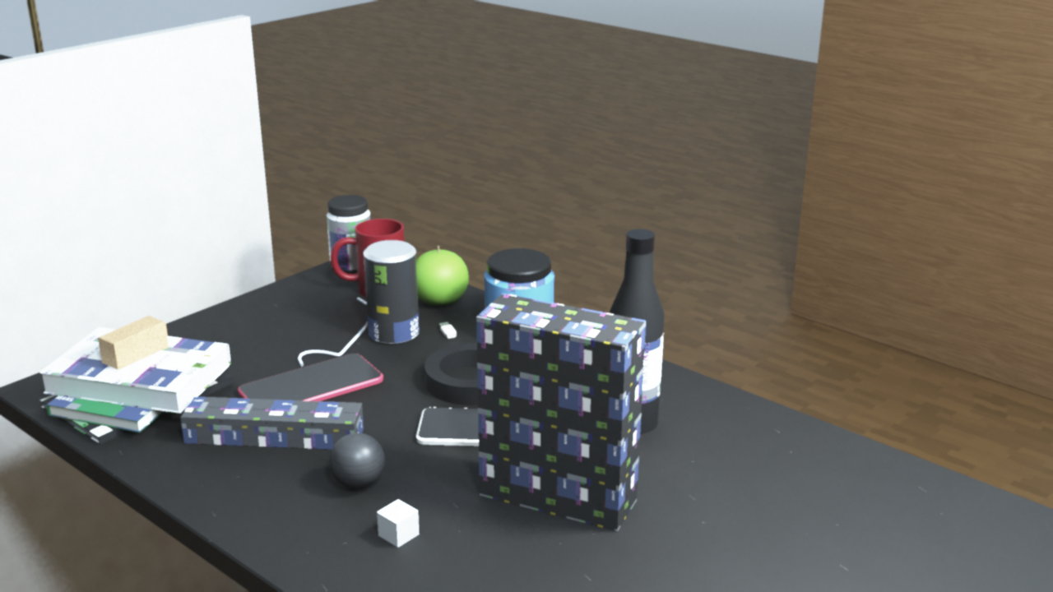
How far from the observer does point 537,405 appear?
1139mm

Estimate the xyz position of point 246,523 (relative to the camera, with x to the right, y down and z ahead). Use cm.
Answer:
(-27.9, 22.6, 117.1)

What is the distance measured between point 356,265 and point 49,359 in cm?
48.6

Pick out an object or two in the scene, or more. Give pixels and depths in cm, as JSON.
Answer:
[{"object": "can", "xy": [391, 292], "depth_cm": 148.3}, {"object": "box", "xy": [559, 409], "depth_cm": 112.9}]

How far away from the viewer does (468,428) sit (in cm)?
131.8

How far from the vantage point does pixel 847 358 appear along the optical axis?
3.050 metres

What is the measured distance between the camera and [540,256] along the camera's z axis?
150.3 cm

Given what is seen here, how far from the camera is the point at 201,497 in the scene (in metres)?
1.212

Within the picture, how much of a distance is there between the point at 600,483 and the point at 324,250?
2659 mm

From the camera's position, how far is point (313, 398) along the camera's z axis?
1380 millimetres

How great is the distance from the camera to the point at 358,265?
164.1cm

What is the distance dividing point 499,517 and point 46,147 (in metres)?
0.914

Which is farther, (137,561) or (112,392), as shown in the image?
(137,561)

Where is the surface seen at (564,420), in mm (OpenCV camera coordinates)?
(37, 120, 1132)

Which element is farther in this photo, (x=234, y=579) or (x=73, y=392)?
(x=73, y=392)

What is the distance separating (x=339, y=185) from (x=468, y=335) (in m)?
2.789

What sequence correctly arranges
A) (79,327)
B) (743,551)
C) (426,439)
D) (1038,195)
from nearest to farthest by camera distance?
(743,551) → (426,439) → (79,327) → (1038,195)

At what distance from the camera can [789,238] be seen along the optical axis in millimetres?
3784
